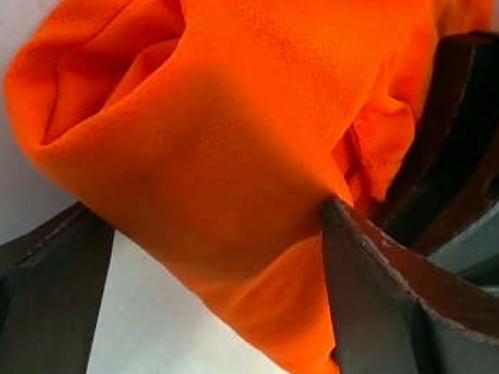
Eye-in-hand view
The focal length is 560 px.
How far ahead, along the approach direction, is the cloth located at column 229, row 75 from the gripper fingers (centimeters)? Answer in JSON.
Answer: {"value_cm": 0.9}
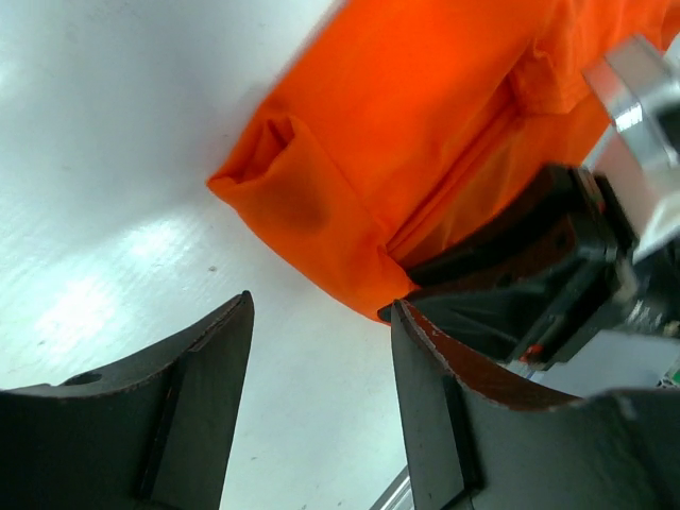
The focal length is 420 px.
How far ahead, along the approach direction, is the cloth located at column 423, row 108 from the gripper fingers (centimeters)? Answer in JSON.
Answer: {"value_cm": 13.1}
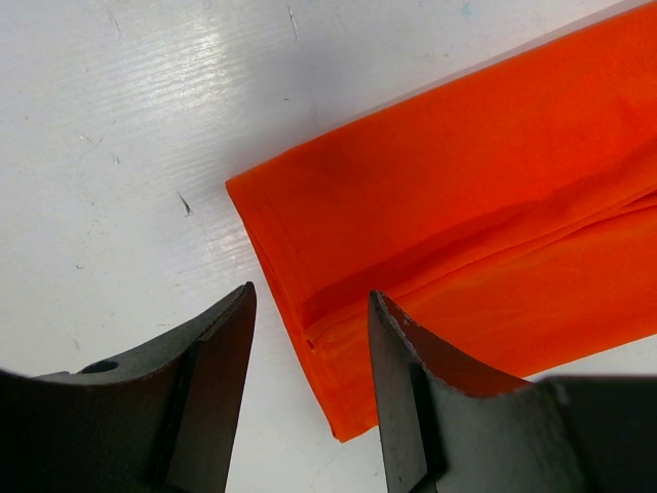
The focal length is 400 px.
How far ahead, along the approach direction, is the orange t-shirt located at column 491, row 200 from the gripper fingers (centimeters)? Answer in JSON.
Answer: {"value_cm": 9.0}
